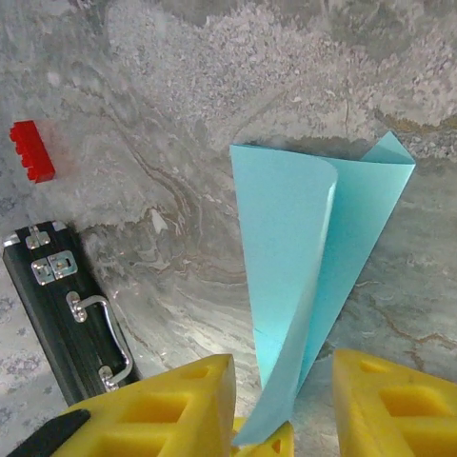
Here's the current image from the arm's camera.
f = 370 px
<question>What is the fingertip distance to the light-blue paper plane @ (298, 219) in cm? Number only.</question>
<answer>7.4</answer>
